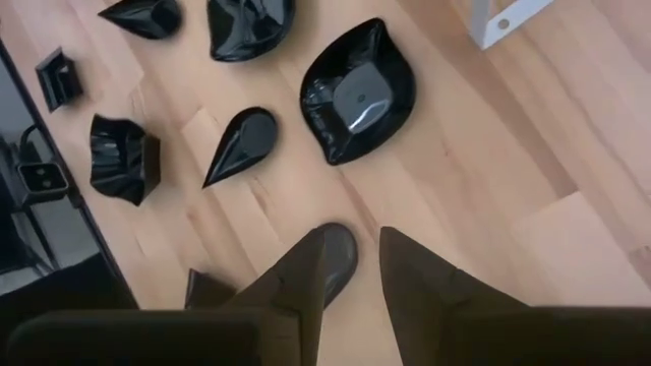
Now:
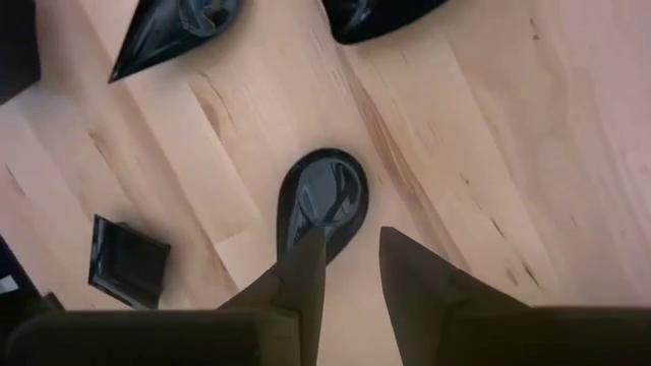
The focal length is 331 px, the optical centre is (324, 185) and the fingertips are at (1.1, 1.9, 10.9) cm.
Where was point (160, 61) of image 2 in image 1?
[233, 173]
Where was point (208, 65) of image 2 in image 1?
[259, 172]
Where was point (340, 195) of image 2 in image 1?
[340, 250]
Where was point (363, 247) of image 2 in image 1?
[361, 283]
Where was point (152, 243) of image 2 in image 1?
[225, 287]
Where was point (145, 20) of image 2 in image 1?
[225, 150]
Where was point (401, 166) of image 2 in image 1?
[378, 231]
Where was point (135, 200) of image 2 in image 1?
[215, 259]
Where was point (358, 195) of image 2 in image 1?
[351, 250]
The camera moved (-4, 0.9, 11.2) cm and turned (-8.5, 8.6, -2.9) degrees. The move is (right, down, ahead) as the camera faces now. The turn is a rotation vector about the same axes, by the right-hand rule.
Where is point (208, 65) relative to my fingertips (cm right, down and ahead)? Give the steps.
Same point in image 1: (259, 172)
Lens distortion: small
Without the rotation = (259, 172) rotated by (8.5, -8.6, 2.9) degrees = (206, 116)
Parallax in y = 116 − 65 = 51 px
Pixels from centre = 116 − 185 = -69 px
Depth = (focal length × move down − pixels from centre × move ahead) / parallax = (331 × 0.9 − (-69) × 11.2) / 51 = (297.9 − (-772.8)) / 51 = 1070.7 / 51 = 21.0 cm
Right of the camera = (x − centre x) × depth / focal length = (208 − 324) × 21.0 / 331 = -7.4 cm
Down from the camera = (y − centre y) × depth / focal length = (65 − 185) × 21.0 / 331 = -7.6 cm
From the fingertips = (right, down, depth) − fingertips = (-7.4, -7.6, 21.0) − (1.1, 1.9, 10.9) = (-8.5, -9.5, 10.1) cm
Between the fingers? no
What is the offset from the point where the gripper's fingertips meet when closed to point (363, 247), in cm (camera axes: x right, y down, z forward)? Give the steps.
Same point in image 1: (361, 283)
Lens distortion: small
Without the rotation = (361, 283) rotated by (8.5, -8.6, 2.9) degrees = (307, 232)
Parallax in x = 307 − 363 = -56 px
Pixels from centre = 307 − 324 = -17 px
Depth = (focal length × move right − pixels from centre × move ahead) / parallax = (331 × (-4) − (-17) × 11.2) / (-56) = (-1324 − (-190.4)) / (-56) = -1133.6 / (-56) = 20.2 cm
Right of the camera = (x − centre x) × depth / focal length = (363 − 324) × 20.2 / 331 = 2.4 cm
Down from the camera = (y − centre y) × depth / focal length = (247 − 185) × 20.2 / 331 = 3.8 cm
From the fingertips = (right, down, depth) − fingertips = (2.4, 3.8, 20.2) − (1.1, 1.9, 10.9) = (1.3, 1.9, 9.3) cm
Between the fingers? no
